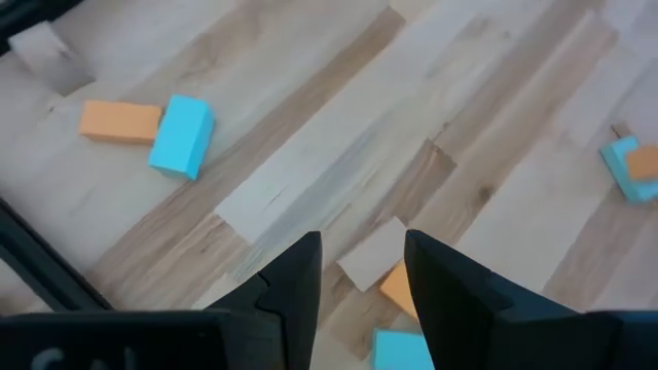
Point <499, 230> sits 31 centimeters from the camera.
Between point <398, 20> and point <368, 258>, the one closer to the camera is point <368, 258>.
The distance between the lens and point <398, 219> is 27 centimeters.
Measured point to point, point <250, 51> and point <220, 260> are 19 centimeters apart.
